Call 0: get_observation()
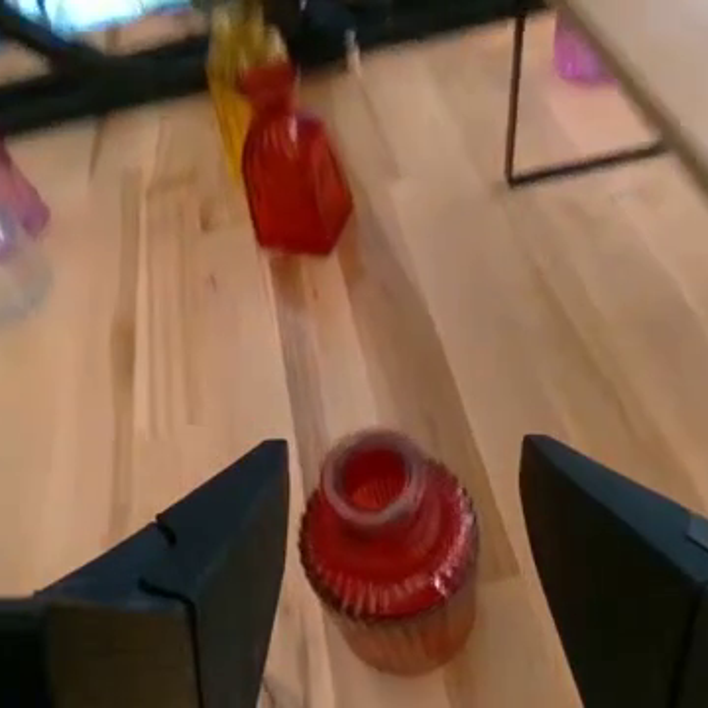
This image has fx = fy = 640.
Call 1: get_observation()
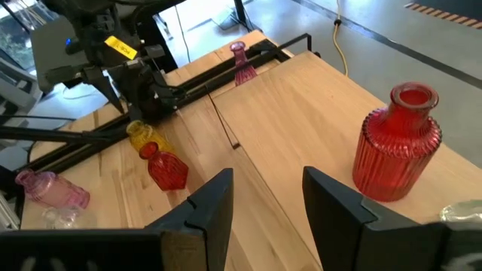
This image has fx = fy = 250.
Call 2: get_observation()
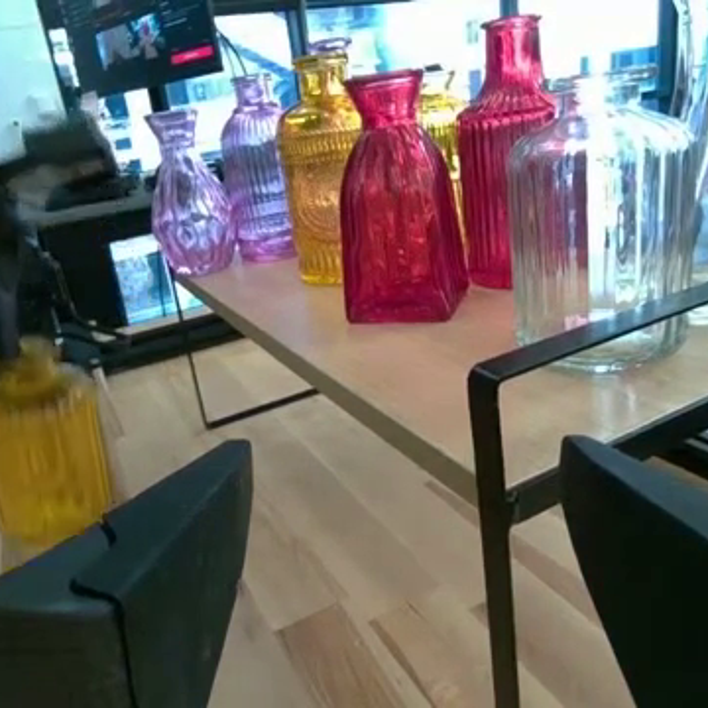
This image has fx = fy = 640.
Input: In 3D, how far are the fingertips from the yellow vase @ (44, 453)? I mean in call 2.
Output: 25.6 centimetres.
